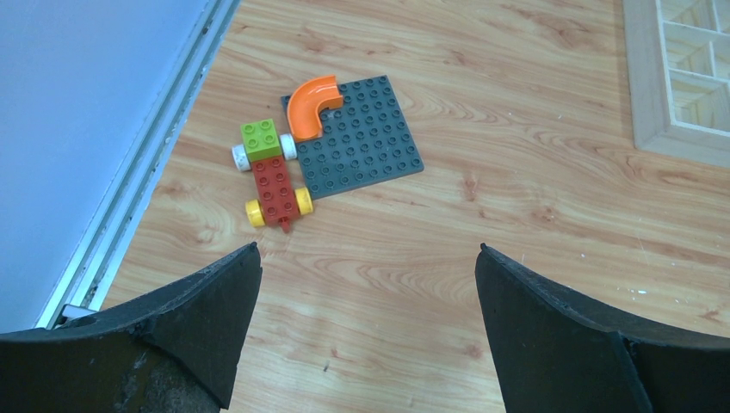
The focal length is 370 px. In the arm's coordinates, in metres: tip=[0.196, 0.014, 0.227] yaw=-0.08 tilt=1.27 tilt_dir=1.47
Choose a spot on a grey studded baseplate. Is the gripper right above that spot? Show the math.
Grey studded baseplate: at (363, 154)
Going straight down, the gripper lands at: (346, 313)
Gap right in the image ~ 0.012 m
Gap up in the image ~ 0.166 m
Image right, in the arm's axes = (cos(yaw), sin(yaw)) = (cos(-0.08), sin(-0.08)) = (0.997, -0.080)
Image up, in the arm's axes = (-sin(yaw), cos(yaw)) = (0.080, 0.997)
Move = gap right * image right + gap up * image up = 0.012 * (0.997, -0.080) + 0.166 * (0.080, 0.997) = (0.025, 0.165) m
Target = tip + move = (0.196, 0.014) + (0.025, 0.165) = (0.221, 0.179) m
Length of the move = sqrt(0.025**2 + 0.165**2) = 0.167 m
Lined up (within 0.02 m)? 0.167 >= 0.02, so no
